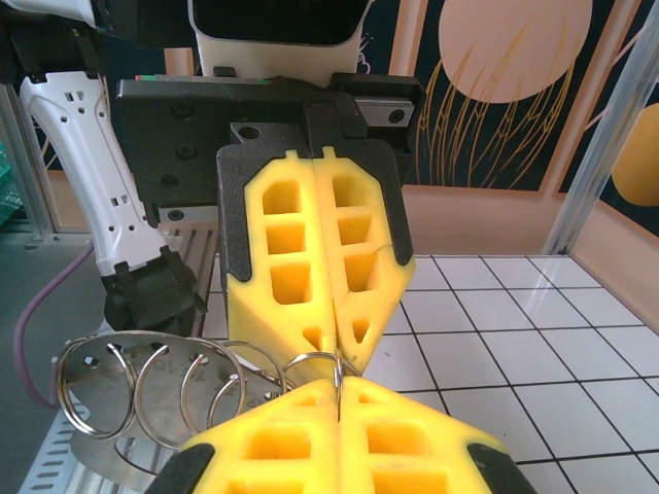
Does the spot at pixel (559, 384) lie farther from the camera than the spot at pixel (623, 258)?
(a) No
(b) Yes
Answer: (a) No
Give me the depth of the spot at pixel (554, 429).
(a) 94.7 cm
(b) 47.5 cm
(c) 23.8 cm
Answer: (b) 47.5 cm
what depth is the spot at pixel (107, 177) at
(a) 18.3 cm
(b) 194.3 cm
(c) 88.4 cm
(d) 40.2 cm
Answer: (d) 40.2 cm
From the camera's point of view, which is nearer: the spot at pixel (81, 281) or the spot at pixel (27, 22)?
(a) the spot at pixel (81, 281)
(b) the spot at pixel (27, 22)
Answer: (b) the spot at pixel (27, 22)
Distance of the spot at pixel (447, 126) from the lens?
(a) 156.3 cm
(b) 72.5 cm
Answer: (b) 72.5 cm
